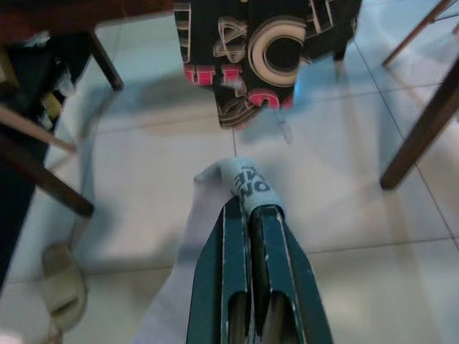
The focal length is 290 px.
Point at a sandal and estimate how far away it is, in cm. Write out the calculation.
Pixel: (62, 286)
Edge pixels: (54, 243), (71, 328)
Apparent size = sqrt((71 - 54)^2 + (328 - 243)^2) = 87 px
Actual size ≈ 25.6 cm
Distance from the camera = focal length * actual size / apparent size = 290 * 25.6 / 87 = 85.3 cm
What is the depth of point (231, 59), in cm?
46.0
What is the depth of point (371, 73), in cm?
113.2
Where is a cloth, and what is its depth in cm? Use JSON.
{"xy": [246, 185], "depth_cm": 9.6}
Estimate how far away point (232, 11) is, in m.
0.407
